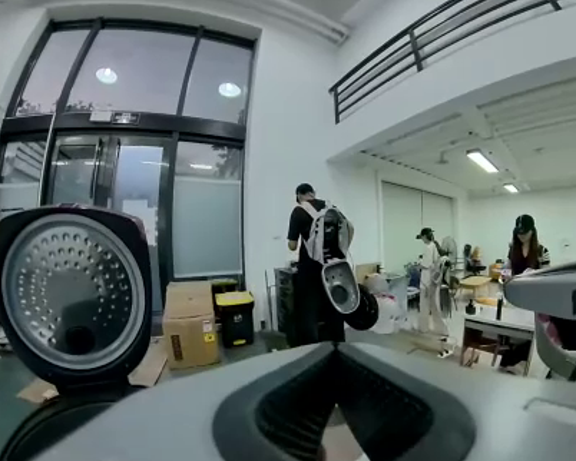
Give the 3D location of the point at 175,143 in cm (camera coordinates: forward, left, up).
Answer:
(257.2, 143.6, 107.8)

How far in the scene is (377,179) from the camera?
3529mm

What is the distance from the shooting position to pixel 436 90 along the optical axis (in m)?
1.491

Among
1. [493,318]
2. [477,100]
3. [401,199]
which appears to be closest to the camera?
[493,318]

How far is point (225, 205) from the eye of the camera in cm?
284.0

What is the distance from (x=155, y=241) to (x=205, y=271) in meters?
0.705

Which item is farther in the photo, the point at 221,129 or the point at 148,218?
the point at 221,129

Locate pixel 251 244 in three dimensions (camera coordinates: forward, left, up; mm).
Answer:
(2684, 451, -166)

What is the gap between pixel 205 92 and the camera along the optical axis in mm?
2731

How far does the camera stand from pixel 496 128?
72.12 inches

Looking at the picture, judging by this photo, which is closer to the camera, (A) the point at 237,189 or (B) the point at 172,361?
(B) the point at 172,361

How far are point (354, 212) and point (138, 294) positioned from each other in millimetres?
3267

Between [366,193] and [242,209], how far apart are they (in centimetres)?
198.7

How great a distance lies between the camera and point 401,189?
12.878ft

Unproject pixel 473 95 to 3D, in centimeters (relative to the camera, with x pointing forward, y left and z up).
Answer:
(123.2, -149.0, 118.8)

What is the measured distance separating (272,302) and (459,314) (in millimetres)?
3037

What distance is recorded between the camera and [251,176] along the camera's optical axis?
2713 mm

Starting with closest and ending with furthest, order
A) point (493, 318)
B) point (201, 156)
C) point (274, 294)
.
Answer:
1. point (493, 318)
2. point (274, 294)
3. point (201, 156)

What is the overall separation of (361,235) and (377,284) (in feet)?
2.707

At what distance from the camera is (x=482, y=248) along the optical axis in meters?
4.469

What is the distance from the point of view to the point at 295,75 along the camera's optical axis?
9.748 ft

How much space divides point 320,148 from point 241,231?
164.6 centimetres
